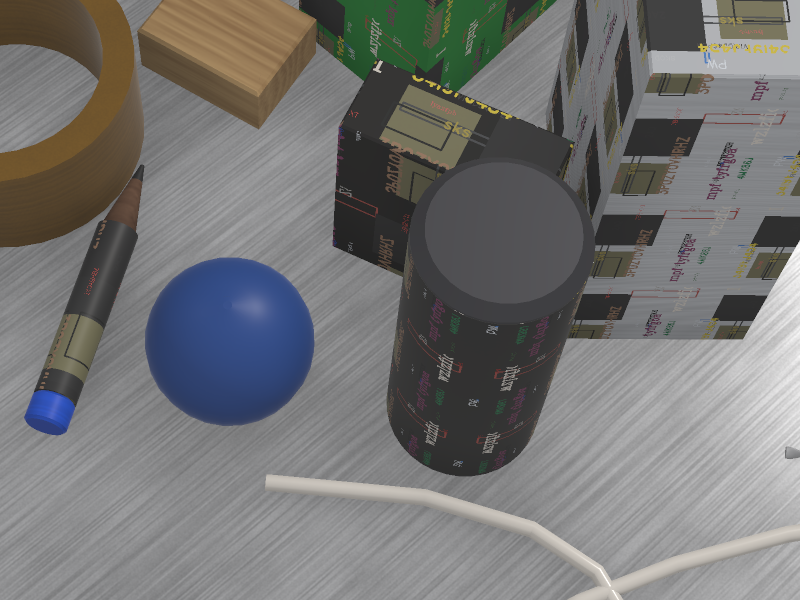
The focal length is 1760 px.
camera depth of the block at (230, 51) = 0.644 m
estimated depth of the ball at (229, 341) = 0.563 m
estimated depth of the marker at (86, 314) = 0.607 m
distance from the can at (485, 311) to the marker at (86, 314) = 0.179 m
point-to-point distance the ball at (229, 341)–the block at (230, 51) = 0.133 m
